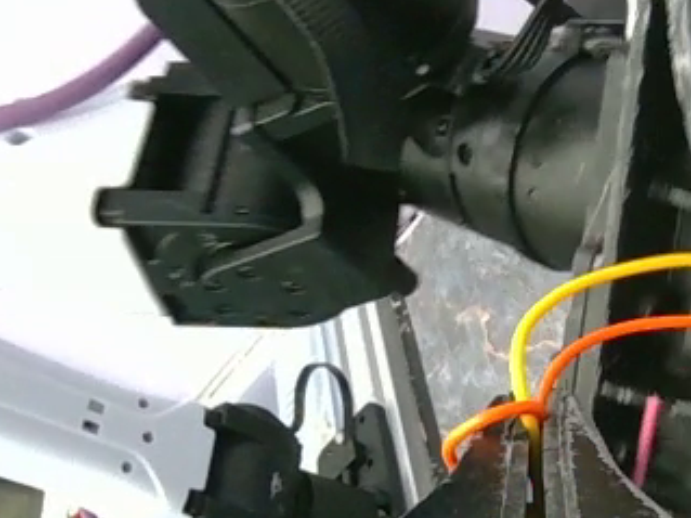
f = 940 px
Of the surface at [397, 83] and the surface at [111, 96], the lower depth value goes to the surface at [397, 83].
The scene depth at the surface at [572, 464] is 0.106m.
From the viewpoint of this photo, the surface at [629, 274] is 0.163m away.
Seen from the camera, the surface at [375, 83] lies at a depth of 0.230m.
